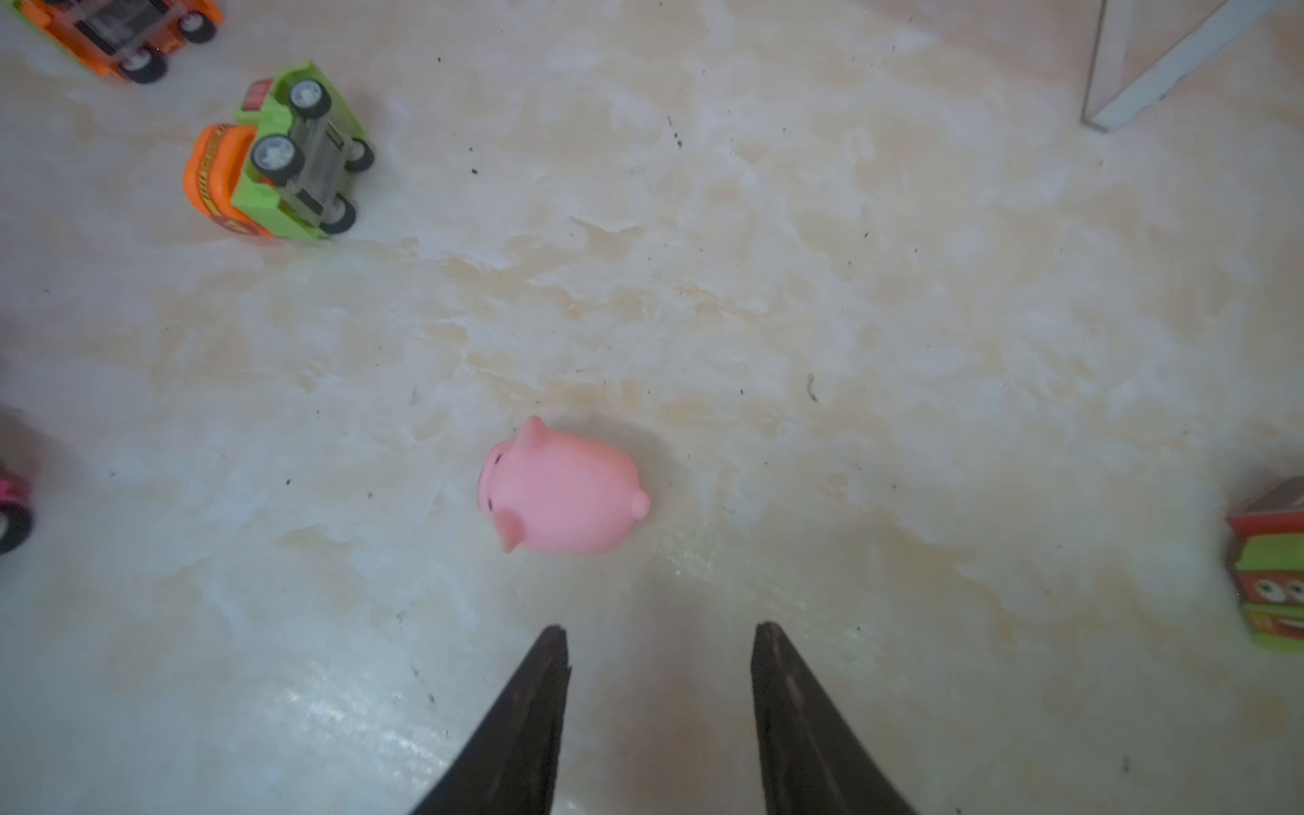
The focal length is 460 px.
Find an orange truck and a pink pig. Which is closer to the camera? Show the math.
Orange truck: pixel (119, 35), depth: about 15.9 cm
Pink pig: pixel (564, 499), depth: about 11.8 cm
Compare the depths: 11.8 < 15.9
Closer to the camera: pink pig
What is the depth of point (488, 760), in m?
0.061
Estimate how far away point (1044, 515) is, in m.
0.150
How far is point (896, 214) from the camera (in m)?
0.177
